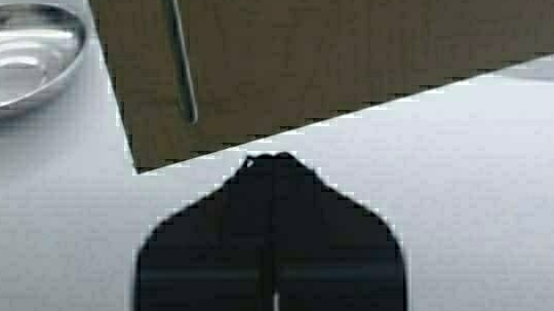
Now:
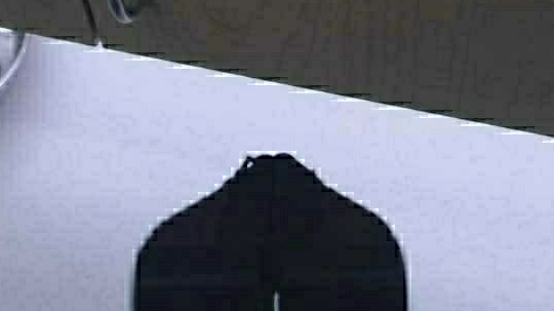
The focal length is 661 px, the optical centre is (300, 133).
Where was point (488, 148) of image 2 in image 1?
[463, 94]
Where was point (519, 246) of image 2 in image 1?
[490, 156]
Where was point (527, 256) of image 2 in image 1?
[496, 162]
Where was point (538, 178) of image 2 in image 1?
[503, 112]
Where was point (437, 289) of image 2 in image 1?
[427, 186]
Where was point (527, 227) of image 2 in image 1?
[496, 144]
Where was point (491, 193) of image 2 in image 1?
[467, 124]
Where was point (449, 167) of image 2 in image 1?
[433, 109]
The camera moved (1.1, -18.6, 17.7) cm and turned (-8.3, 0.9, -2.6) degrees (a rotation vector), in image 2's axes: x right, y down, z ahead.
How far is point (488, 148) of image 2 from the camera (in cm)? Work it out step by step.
In image 1: (463, 94)
Lens distortion: small
With the camera's turn undone = (463, 94) rotated by (8.3, -0.9, 2.6) degrees = (459, 4)
Shift in y = 4 - 148 = -144 px
Pixels from centre = 4 - 133 = -129 px
Depth = (focal length · move down - pixels from centre · move ahead) / shift = (661 · (-18.6) - (-129) · 17.7) / (-144) = (-12294.6 - (-2283.3)) / (-144) = -10011.3 / (-144) = 69.5 cm
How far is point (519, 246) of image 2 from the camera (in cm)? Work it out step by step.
In image 1: (490, 156)
Lens distortion: small
With the camera's turn undone = (490, 156) rotated by (8.3, -0.9, 2.6) degrees = (481, 68)
Shift in y = 68 - 246 = -178 px
Pixels from centre = 68 - 133 = -65 px
Depth = (focal length · move down - pixels from centre · move ahead) / shift = (661 · (-18.6) - (-65) · 17.7) / (-178) = (-12294.6 - (-1150.5)) / (-178) = -11144.1 / (-178) = 62.6 cm
